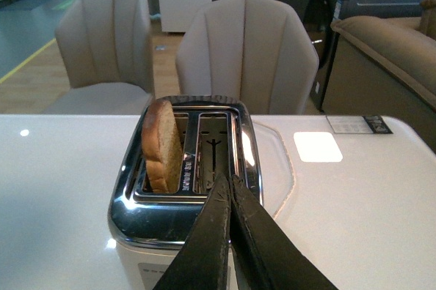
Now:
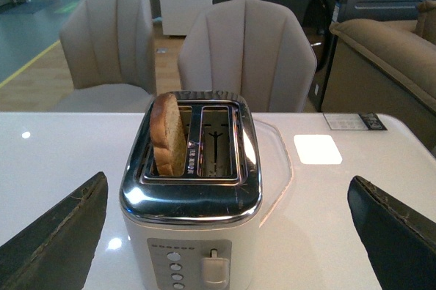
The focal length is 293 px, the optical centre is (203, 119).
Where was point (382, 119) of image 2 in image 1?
[388, 122]
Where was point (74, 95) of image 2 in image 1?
[71, 94]
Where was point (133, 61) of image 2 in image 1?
[131, 59]
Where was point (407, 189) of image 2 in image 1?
[414, 197]
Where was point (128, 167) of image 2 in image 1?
[119, 182]
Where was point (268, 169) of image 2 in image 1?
[269, 176]
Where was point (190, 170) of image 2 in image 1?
[185, 187]
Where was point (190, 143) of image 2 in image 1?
[186, 155]
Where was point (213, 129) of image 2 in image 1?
[211, 136]
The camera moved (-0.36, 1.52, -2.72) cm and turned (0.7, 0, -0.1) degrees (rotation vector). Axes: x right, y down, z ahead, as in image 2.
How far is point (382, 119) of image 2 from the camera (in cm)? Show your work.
In image 1: (388, 122)
Lens distortion: small
Corrected for the turn = (388, 122) rotated by (-0.7, 0, 0.1) degrees = (388, 126)
Parallax in y = 126 - 119 = 7 px, too small to triangulate
Depth ≈ 73.8 cm
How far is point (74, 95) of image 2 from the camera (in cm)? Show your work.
In image 1: (71, 94)
Lens distortion: small
Corrected for the turn = (71, 94) rotated by (-0.7, 0, 0.1) degrees = (71, 97)
Parallax in x = 71 - 74 = -3 px, too small to triangulate
Depth ≈ 143.3 cm
